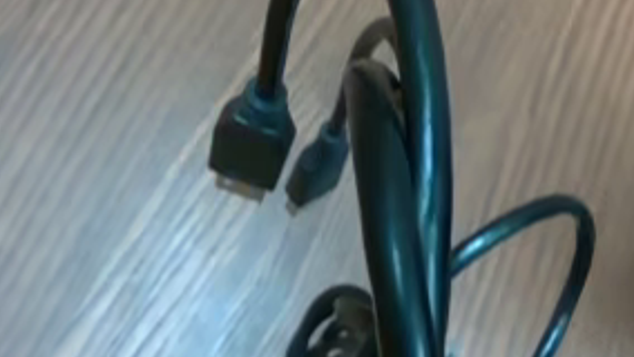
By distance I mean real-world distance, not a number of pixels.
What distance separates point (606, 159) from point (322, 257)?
184 millimetres

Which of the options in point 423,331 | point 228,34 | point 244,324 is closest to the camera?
point 423,331

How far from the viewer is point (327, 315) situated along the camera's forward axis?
395 millimetres

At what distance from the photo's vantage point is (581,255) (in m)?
0.409

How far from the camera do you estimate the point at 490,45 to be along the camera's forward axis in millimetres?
445

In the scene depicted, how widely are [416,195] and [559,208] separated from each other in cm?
35.7

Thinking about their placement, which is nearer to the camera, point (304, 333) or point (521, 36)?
point (304, 333)

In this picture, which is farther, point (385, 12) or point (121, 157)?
point (385, 12)

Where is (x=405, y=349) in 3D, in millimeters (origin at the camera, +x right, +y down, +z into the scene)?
(10, 18, 78)

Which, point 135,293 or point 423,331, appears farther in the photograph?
point 135,293

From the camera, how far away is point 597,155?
1.408 ft

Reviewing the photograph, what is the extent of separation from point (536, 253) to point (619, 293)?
5.5cm

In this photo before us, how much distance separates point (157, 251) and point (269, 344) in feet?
0.253

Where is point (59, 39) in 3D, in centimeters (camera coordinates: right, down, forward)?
(-14.3, -7.9, 43.3)

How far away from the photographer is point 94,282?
0.397 metres

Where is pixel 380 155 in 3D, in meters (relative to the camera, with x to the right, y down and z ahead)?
(0.008, -0.003, 0.087)

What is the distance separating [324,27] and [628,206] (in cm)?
21.5

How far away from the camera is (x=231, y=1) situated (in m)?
0.444

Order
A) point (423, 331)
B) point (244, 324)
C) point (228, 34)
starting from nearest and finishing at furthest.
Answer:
1. point (423, 331)
2. point (244, 324)
3. point (228, 34)

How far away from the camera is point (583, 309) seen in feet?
1.320

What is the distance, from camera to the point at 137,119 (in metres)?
0.422

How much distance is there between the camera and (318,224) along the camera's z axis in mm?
409

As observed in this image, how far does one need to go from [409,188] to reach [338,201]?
1.076 feet
